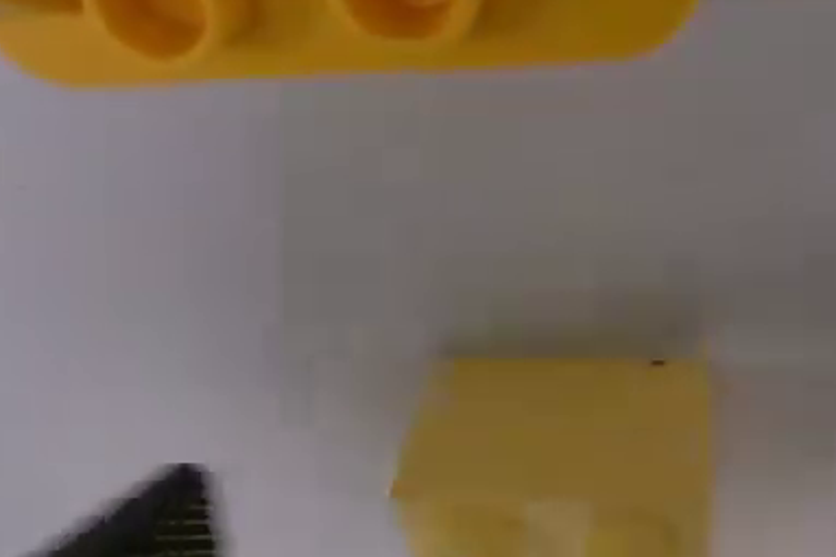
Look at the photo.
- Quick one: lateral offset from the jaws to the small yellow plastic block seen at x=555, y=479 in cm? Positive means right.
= 0.2
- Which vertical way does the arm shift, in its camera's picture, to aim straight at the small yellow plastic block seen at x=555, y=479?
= up
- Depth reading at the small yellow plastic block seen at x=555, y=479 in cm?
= 8.1
